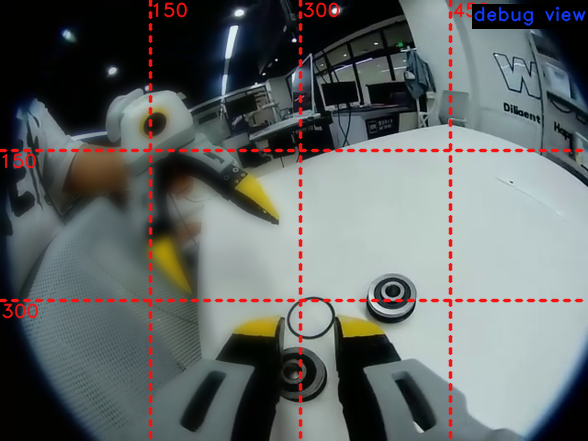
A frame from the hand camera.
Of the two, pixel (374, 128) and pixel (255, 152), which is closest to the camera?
pixel (374, 128)
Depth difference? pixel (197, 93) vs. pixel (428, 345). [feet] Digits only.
10.7
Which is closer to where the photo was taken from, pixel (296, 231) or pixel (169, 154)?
pixel (169, 154)
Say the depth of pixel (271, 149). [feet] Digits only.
11.0
